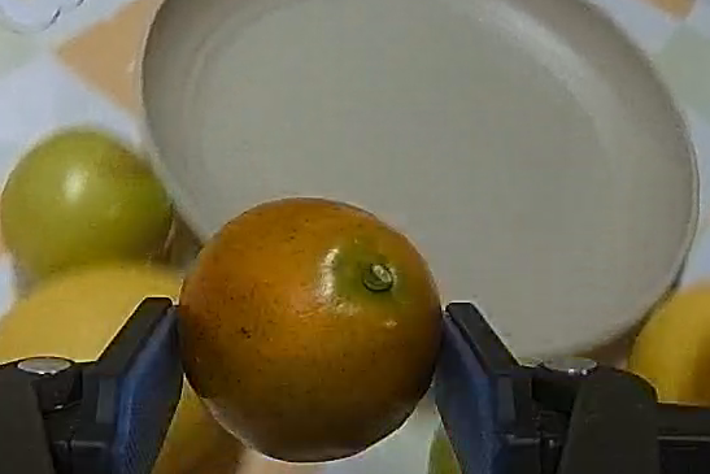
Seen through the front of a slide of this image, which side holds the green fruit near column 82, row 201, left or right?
Left
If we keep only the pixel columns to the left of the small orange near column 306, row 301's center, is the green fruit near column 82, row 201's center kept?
Yes
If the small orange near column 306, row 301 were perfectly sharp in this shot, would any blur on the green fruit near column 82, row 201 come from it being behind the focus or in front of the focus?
Behind the focus
